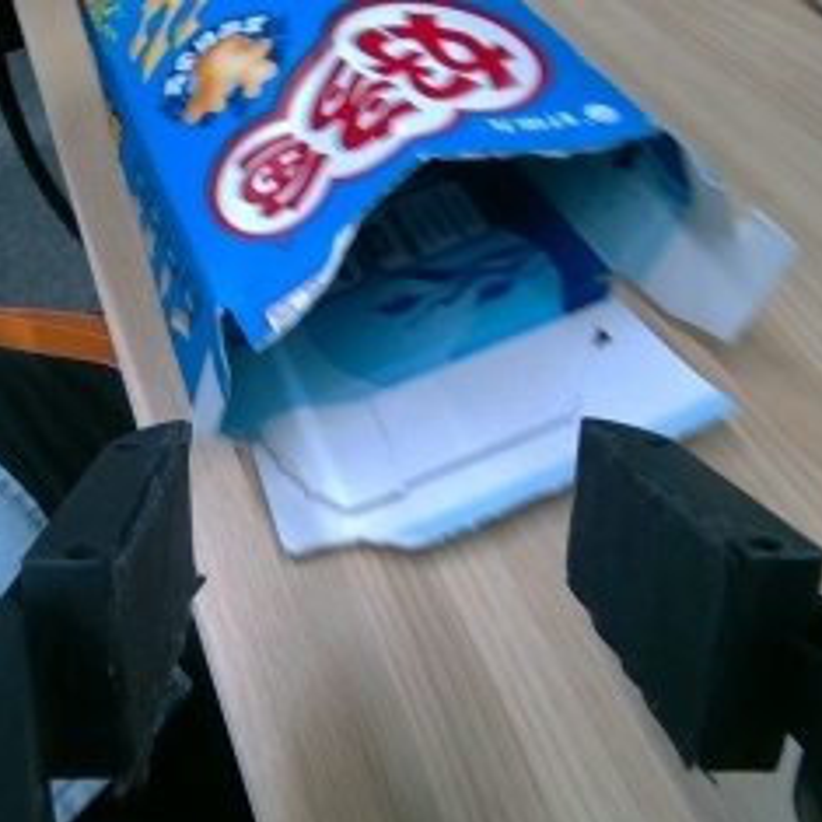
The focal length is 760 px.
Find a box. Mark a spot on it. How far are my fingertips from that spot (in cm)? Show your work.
Where the fingertips would meet: at (377, 463), depth ≈ 11.2 cm
Box: at (309, 113), depth ≈ 14.0 cm
Forward = object depth − fingertip depth = 14.0 − 11.2 = 2.8 cm
Right of the fingertips ≈ -1.0 cm
Down from the fingertips ≈ -6.3 cm
Distance = √(forward² + right² + down²) = √(2.8² + (-1.0)² + (-6.3)²) = 7.0 cm
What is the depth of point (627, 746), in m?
0.119
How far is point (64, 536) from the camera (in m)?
0.072
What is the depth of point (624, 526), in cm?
8.6
